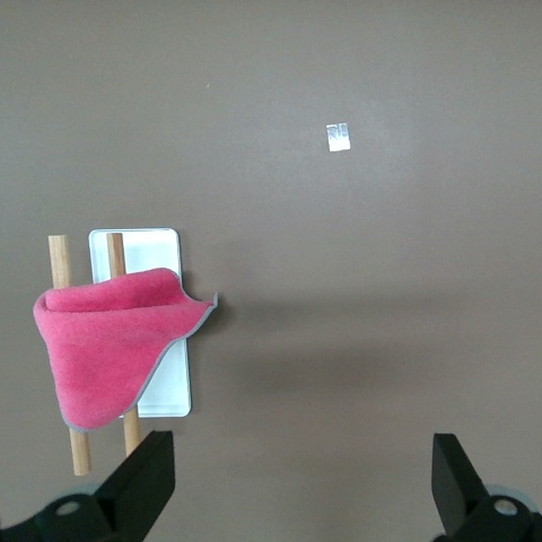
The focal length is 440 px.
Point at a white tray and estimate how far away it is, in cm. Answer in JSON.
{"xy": [153, 247], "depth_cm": 52.8}
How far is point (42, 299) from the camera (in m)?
0.383
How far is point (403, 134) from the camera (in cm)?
51.5
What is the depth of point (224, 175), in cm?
52.0
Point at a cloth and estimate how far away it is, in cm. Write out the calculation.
Position in the image: (107, 332)
Edge pixels: (51, 365), (203, 322)
Apparent size = √((203 - 51)² + (365 - 322)²) = 158 px
Physical size ≈ 14.1 cm
Depth = focal length · physical size / apparent size = 440 · 14.1 / 158 = 39.3 cm
